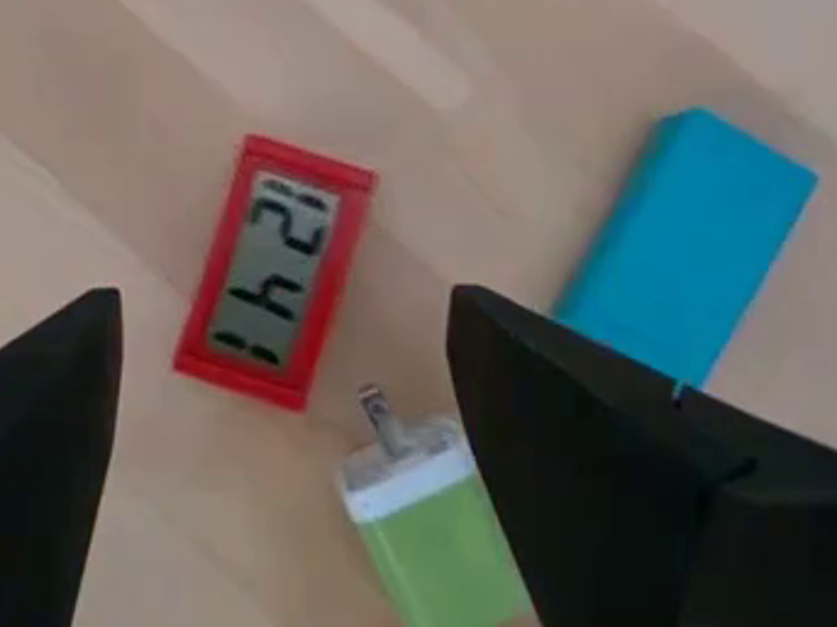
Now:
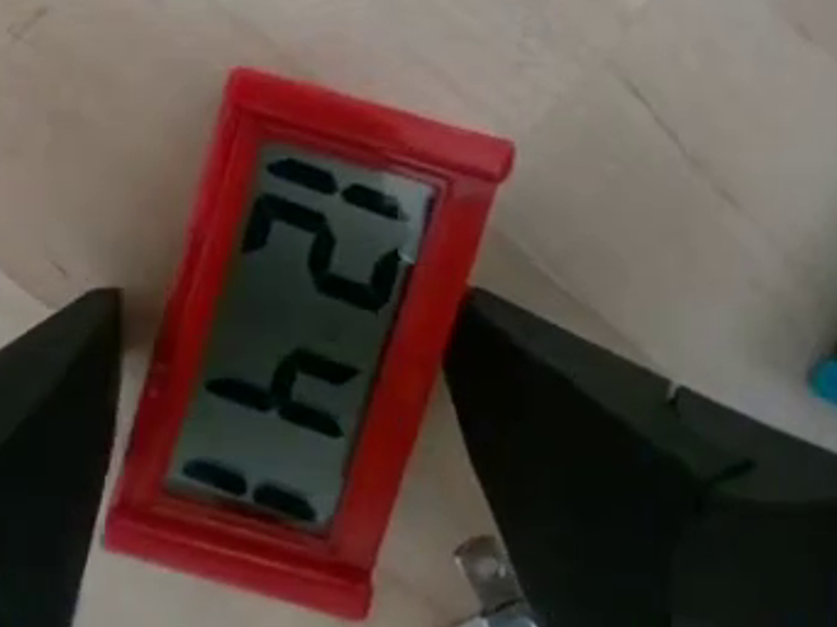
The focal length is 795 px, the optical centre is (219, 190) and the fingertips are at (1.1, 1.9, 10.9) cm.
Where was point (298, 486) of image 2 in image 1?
[271, 347]
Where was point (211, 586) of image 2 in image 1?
[227, 393]
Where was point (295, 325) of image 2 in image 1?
[272, 261]
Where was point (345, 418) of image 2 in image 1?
[296, 311]
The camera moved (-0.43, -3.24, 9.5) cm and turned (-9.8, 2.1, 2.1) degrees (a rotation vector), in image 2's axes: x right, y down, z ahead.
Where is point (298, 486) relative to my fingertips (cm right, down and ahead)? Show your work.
Same point in image 1: (271, 347)
Lens distortion: small
Corrected for the turn = (271, 347) rotated by (9.8, -2.1, -2.1) degrees = (244, 207)
Parallax in y = 207 − 486 = -279 px
Pixels from centre = 207 − 190 = 17 px
Depth = (focal length × move down − pixels from centre × move ahead) ÷ parallax = (795 × (-3.24) − 17 × 9.5) ÷ (-279) = (-2575.8 − 161.5) ÷ (-279) = -2737.3 ÷ (-279) = 9.8 cm
Right of the camera = (x − centre x) × depth ÷ focal length = (298 − 219) × 9.8 ÷ 795 = 1.0 cm
Down from the camera = (y − centre y) × depth ÷ focal length = (486 − 190) × 9.8 ÷ 795 = 3.6 cm
Offset = (right, down, depth) − fingertips = (1.0, 3.6, 9.8) − (1.1, 1.9, 10.9) = (-0.1, 1.7, -1.1) cm
Is that point where the fingertips would close? maybe
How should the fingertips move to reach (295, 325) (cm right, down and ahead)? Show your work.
Same point in image 1: (272, 261)
Lens distortion: small
Corrected for the turn = (272, 261) rotated by (9.8, -2.1, -2.1) degrees = (243, 123)
Parallax in y = 123 − 325 = -202 px
Pixels from centre = 123 − 190 = -67 px
Depth = (focal length × move down − pixels from centre × move ahead) ÷ parallax = (795 × (-3.24) − (-67) × 9.5) ÷ (-202) = (-2575.8 − (-636.5)) ÷ (-202) = -1939.3 ÷ (-202) = 9.6 cm
Right of the camera = (x − centre x) × depth ÷ focal length = (295 − 219) × 9.6 ÷ 795 = 0.9 cm
Down from the camera = (y − centre y) × depth ÷ focal length = (325 − 190) × 9.6 ÷ 795 = 1.6 cm
Offset = (right, down, depth) − fingertips = (0.9, 1.6, 9.6) − (1.1, 1.9, 10.9) = (-0.2, -0.3, -1.3) cm
Is that point where the fingertips would close? yes
